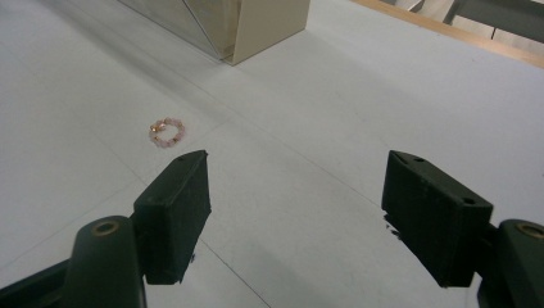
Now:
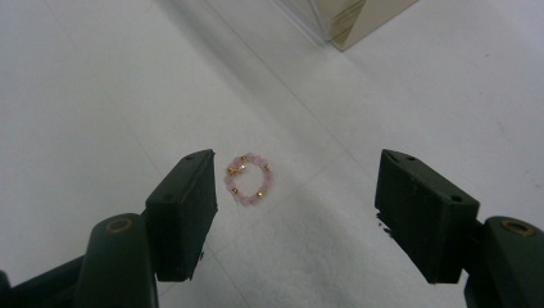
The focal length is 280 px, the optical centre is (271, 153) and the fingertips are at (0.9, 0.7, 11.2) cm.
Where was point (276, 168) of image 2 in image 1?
[187, 125]
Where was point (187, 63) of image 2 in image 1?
[122, 77]
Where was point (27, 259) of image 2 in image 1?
out of view
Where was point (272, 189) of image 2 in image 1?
[185, 136]
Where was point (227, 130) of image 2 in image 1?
[151, 107]
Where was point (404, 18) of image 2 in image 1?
[274, 49]
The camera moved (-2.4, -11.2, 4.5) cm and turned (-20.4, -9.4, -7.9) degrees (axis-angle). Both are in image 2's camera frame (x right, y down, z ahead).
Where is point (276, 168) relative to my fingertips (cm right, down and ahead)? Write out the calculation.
Same point in image 1: (187, 125)
Lens distortion: small
With the camera's turn undone = (187, 125) rotated by (20.4, 9.4, 7.9) degrees = (241, 9)
Shift in y = 9 - 168 = -159 px
Pixels from centre = 9 - 153 = -144 px
Depth = (focal length * move down - pixels from centre * move ahead) / shift = (280 * (-11.2) - (-144) * 4.5) / (-159) = (-3136 - (-648)) / (-159) = -2488 / (-159) = 15.6 cm
Right of the camera = (x - centre x) * depth / focal length = (276 - 271) * 15.6 / 280 = 0.3 cm
Down from the camera = (y - centre y) * depth / focal length = (168 - 153) * 15.6 / 280 = 0.8 cm
Offset = (right, down, depth) - fingertips = (0.3, 0.8, 15.6) - (0.9, 0.7, 11.2) = (-0.6, 0.1, 4.4) cm
If I closed now, would that point be between the fingertips? no
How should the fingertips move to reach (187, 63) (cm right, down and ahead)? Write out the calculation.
Same point in image 1: (122, 77)
Lens distortion: small
With the camera's turn undone = (122, 77) rotated by (20.4, 9.4, 7.9) degrees = (175, -57)
Shift in y = -57 - 63 = -120 px
Pixels from centre = -57 - 153 = -210 px
Depth = (focal length * move down - pixels from centre * move ahead) / shift = (280 * (-11.2) - (-210) * 4.5) / (-120) = (-3136 - (-945)) / (-120) = -2191 / (-120) = 18.3 cm
Right of the camera = (x - centre x) * depth / focal length = (187 - 271) * 18.3 / 280 = -5.5 cm
Down from the camera = (y - centre y) * depth / focal length = (63 - 153) * 18.3 / 280 = -5.9 cm
Offset = (right, down, depth) - fingertips = (-5.5, -5.9, 18.3) - (0.9, 0.7, 11.2) = (-6.4, -6.6, 7.1) cm
If I closed now, would that point be between the fingertips? no
